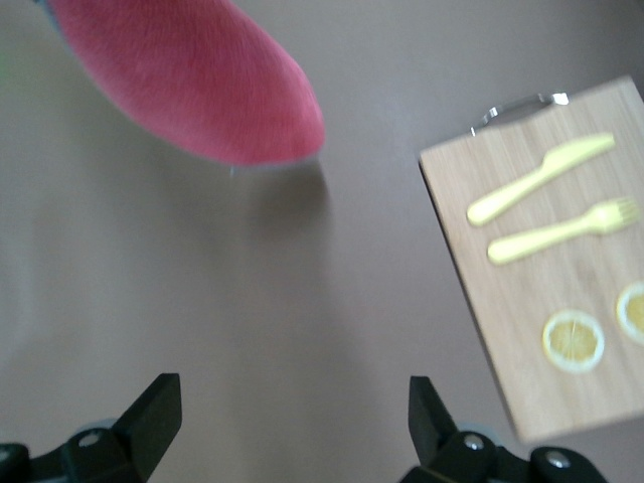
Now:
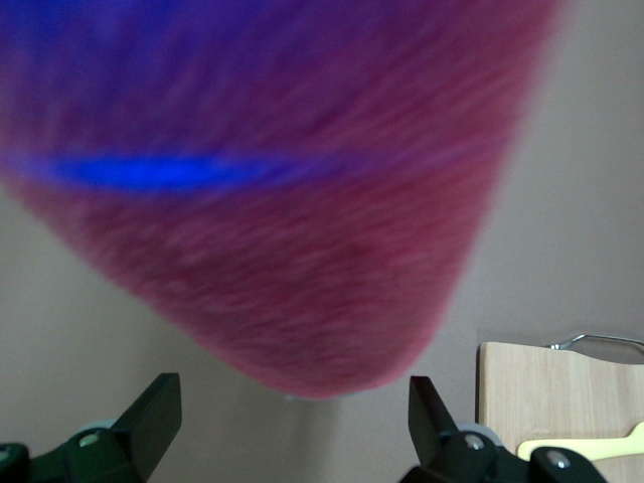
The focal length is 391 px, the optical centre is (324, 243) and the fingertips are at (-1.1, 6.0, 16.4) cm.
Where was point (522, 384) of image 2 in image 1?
[456, 169]
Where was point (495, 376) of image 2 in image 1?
[434, 173]
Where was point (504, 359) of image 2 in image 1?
[437, 159]
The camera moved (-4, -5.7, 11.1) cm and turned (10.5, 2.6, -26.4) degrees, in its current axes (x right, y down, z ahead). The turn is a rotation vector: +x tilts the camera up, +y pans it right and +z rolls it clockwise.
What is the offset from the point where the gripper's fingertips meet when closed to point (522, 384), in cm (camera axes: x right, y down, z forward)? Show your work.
Match in image 1: (456, 169)
Lens distortion: small
Corrected for the turn = (456, 169) rotated by (-10.5, -2.6, 26.4) degrees = (439, 300)
Parallax in y = 300 - 384 = -84 px
Pixels from centre = 300 - 243 = 57 px
Depth = (focal length * move down - pixels from centre * move ahead) / parallax = (391 * (-5.7) - 57 * 11.1) / (-84) = (-2228.7 - 632.7) / (-84) = -2861.4 / (-84) = 34.1 cm
Right of the camera: about 17.5 cm
Down from the camera: about 12.5 cm
Offset = (right, down, depth) - fingertips = (17.5, 12.5, 34.1) - (-1.1, 6.0, 16.4) = (18.6, 6.5, 17.7) cm
Between the fingers? no
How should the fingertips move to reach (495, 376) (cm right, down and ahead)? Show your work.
Match in image 1: (434, 173)
Lens distortion: small
Corrected for the turn = (434, 173) rotated by (-10.5, -2.6, 26.4) degrees = (418, 294)
Parallax in y = 294 - 376 = -82 px
Pixels from centre = 294 - 243 = 51 px
Depth = (focal length * move down - pixels from centre * move ahead) / parallax = (391 * (-5.7) - 51 * 11.1) / (-82) = (-2228.7 - 566.1) / (-82) = -2794.8 / (-82) = 34.1 cm
Right of the camera: about 15.1 cm
Down from the camera: about 11.8 cm
Offset = (right, down, depth) - fingertips = (15.1, 11.8, 34.1) - (-1.1, 6.0, 16.4) = (16.2, 5.8, 17.7) cm
Between the fingers? no
